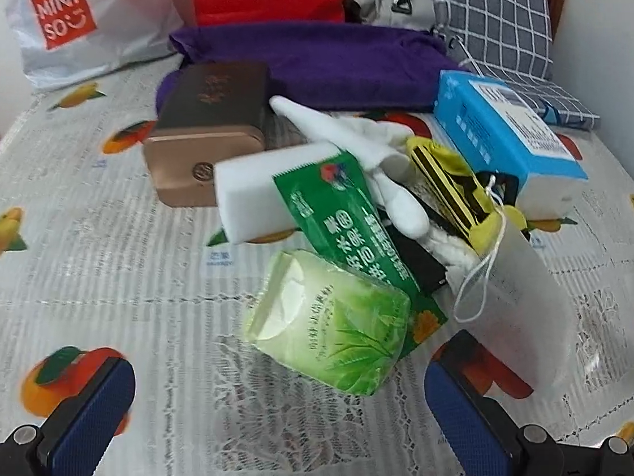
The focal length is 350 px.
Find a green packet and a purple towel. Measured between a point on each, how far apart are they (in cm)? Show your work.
Green packet: at (331, 323), depth ≈ 16.2 cm
Purple towel: at (325, 65), depth ≈ 38.8 cm
Difference across the image ≈ 27.8 cm
Depth difference = 38.8 − 16.2 = 22.6 cm
Distance = √(difference across the image² + depth difference²) = √(27.8² + 22.6²) = 35.8 cm
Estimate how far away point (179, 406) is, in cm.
16.8
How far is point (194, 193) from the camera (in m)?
0.24
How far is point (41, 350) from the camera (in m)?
0.18
